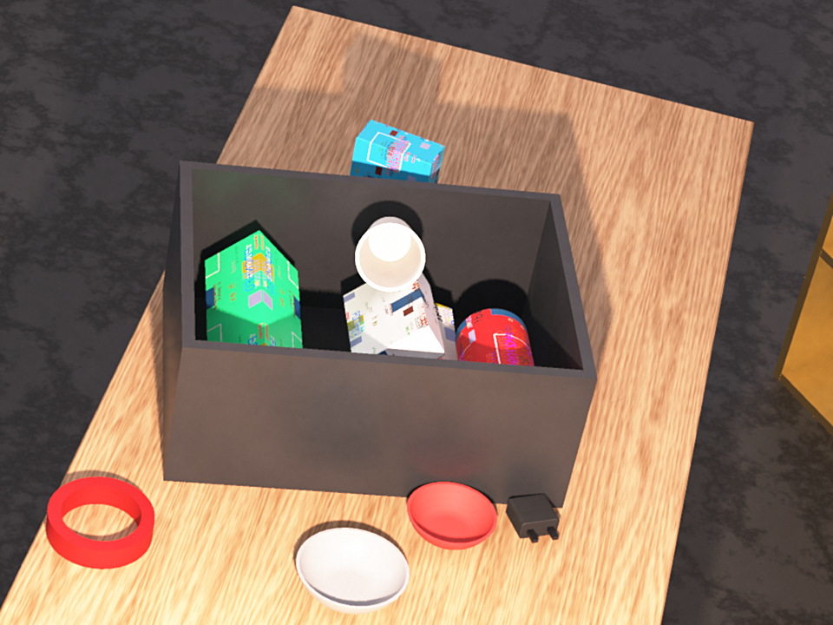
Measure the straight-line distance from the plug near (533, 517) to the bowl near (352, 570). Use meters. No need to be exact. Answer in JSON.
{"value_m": 0.2}
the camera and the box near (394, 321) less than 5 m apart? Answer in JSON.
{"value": true}
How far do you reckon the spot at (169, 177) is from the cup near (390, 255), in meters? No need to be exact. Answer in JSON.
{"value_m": 1.4}
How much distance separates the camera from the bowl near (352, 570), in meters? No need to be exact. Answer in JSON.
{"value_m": 2.5}
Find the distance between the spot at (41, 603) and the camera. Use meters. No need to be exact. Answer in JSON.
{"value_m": 2.4}
